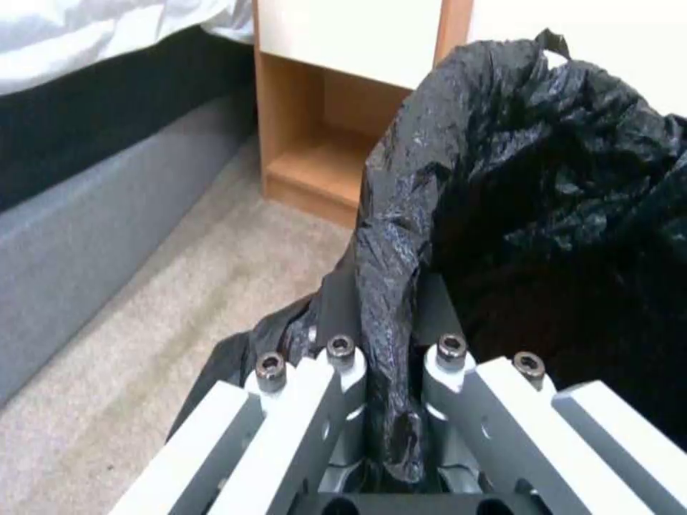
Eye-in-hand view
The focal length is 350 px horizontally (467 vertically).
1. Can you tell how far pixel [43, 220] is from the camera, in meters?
0.508 meters
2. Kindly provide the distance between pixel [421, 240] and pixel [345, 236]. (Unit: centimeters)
71.6 centimeters
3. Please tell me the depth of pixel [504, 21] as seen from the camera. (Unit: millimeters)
819 millimeters
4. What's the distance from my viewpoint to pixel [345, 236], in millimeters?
821 millimeters
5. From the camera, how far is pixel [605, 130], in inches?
6.2 inches
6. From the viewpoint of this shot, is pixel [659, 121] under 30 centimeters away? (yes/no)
yes
